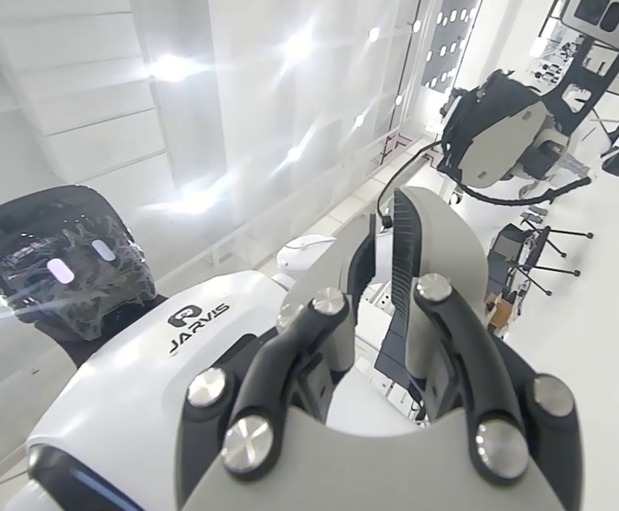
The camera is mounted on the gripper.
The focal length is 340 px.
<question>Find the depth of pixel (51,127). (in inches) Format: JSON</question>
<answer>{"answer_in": 160.5}</answer>
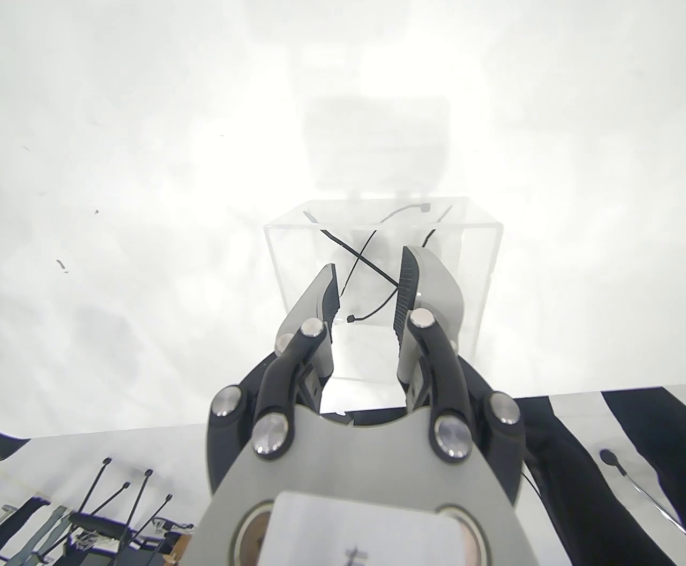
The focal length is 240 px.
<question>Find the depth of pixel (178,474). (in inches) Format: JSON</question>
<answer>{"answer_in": 86.4}</answer>
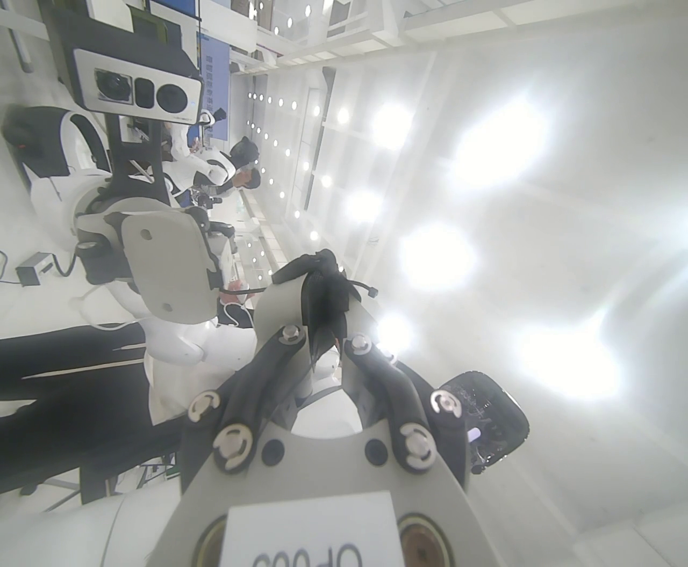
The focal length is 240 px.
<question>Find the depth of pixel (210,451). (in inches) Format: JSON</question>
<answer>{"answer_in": 2.5}</answer>
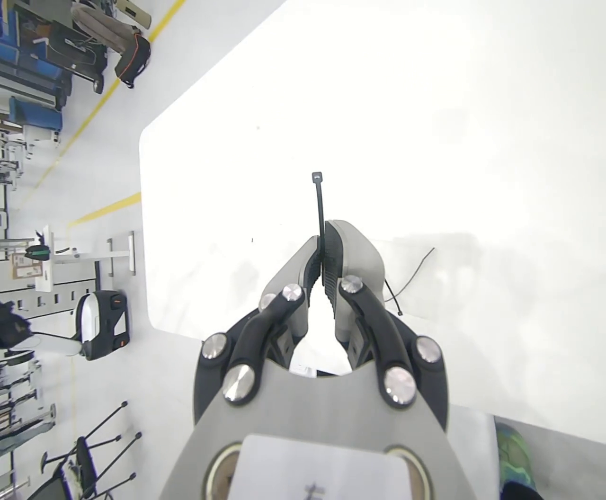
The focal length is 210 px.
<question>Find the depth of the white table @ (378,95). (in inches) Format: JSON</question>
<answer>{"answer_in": 10.5}</answer>
